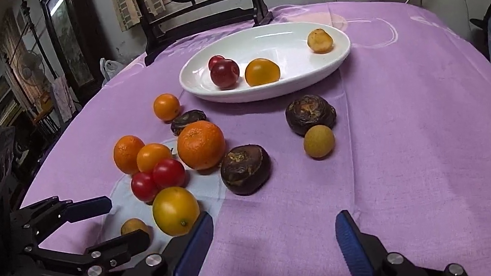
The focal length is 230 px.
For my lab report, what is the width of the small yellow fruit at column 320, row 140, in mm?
Something like 26 mm.
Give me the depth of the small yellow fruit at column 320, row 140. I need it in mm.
Maybe 177 mm.
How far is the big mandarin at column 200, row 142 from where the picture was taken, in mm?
Roughly 184 mm from the viewpoint.
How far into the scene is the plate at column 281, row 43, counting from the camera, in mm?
The depth is 358 mm.
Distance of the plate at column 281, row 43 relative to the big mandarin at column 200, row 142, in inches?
About 10.5 in apart.
